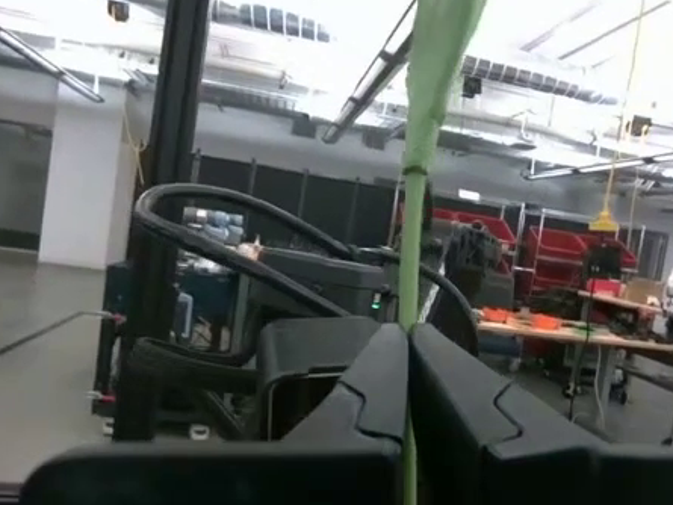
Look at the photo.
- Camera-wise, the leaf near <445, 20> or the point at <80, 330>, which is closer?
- the leaf near <445, 20>
